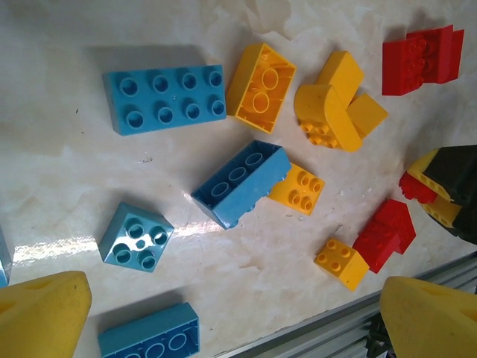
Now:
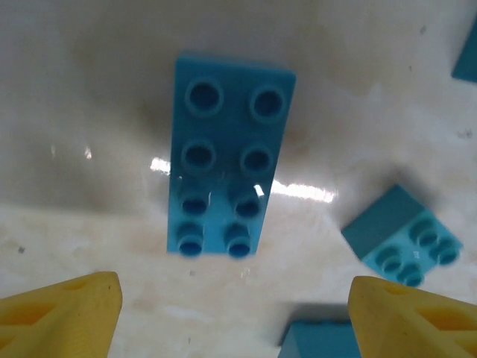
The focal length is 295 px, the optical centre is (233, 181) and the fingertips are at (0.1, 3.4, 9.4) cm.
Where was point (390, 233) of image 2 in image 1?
[115, 236]
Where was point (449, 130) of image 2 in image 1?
[136, 160]
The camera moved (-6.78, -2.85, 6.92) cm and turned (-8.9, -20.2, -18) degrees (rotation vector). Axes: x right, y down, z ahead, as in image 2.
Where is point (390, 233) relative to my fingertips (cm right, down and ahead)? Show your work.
In image 1: (115, 236)
Lens distortion: small
Without the rotation = (115, 236) rotated by (8.9, 20.2, 18) degrees = (221, 167)
Parallax in x = 221 − 390 = -169 px
Pixels from centre = 221 − 233 = -12 px
Depth = (focal length × move right − pixels from centre × move ahead) / parallax = (295 × (-6.78) − (-12) × 6.92) / (-169) = (-2000.1 − (-83.04)) / (-169) = -1917.06 / (-169) = 11.3 cm
Right of the camera = (x − centre x) × depth / focal length = (390 − 233) × 11.3 / 295 = 6.0 cm
Down from the camera = (y − centre y) × depth / focal length = (233 − 181) × 11.3 / 295 = 2.0 cm
Offset = (right, down, depth) − fingertips = (6.0, 2.0, 11.3) − (0.1, 3.4, 9.4) = (5.9, -1.4, 1.9) cm
Would the fingertips close on that exact spot? no
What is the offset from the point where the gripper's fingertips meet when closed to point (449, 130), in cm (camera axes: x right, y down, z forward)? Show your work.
In image 1: (136, 160)
Lens distortion: small
Without the rotation = (136, 160) rotated by (8.9, 20.2, 18) degrees = (259, 103)
Parallax in x = 259 − 449 = -190 px
Pixels from centre = 259 − 233 = 26 px
Depth = (focal length × move right − pixels from centre × move ahead) / parallax = (295 × (-6.78) − 26 × 6.92) / (-190) = (-2000.1 − 179.92) / (-190) = -2180.02 / (-190) = 11.5 cm
Right of the camera ≈ 8.6 cm
Down from the camera ≈ -2.0 cm
Offset = (right, down, depth) − fingertips = (8.6, -2.0, 11.5) − (0.1, 3.4, 9.4) = (8.5, -5.4, 2.1) cm
Would the fingertips close on that exact spot? no
